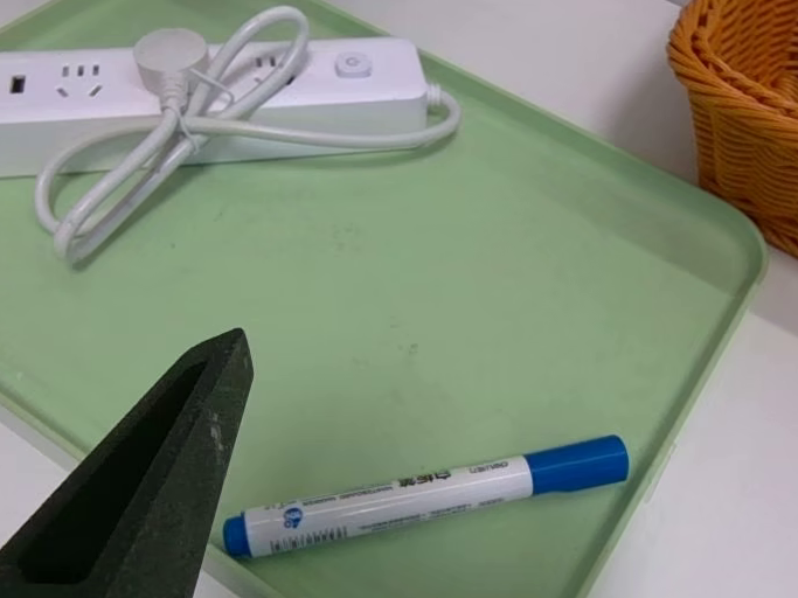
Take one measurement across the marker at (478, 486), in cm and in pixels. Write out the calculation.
Actual size ≈ 14.4 cm
Endpoints: (223, 539), (627, 456)
Size in the image = sqrt((627 - 223)^2 + (539 - 456)^2) = 412 px
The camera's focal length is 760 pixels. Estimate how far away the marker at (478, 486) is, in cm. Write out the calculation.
Depth = focal length * actual size / size in the image = 760 * 14.4 / 412 = 26.6 cm
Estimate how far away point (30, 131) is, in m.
0.322
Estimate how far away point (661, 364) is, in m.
0.322
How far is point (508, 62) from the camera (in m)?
0.426
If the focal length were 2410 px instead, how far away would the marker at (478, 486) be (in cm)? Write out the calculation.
Depth = focal length * actual size / size in the image = 2410 * 14.4 / 412 = 84.2 cm
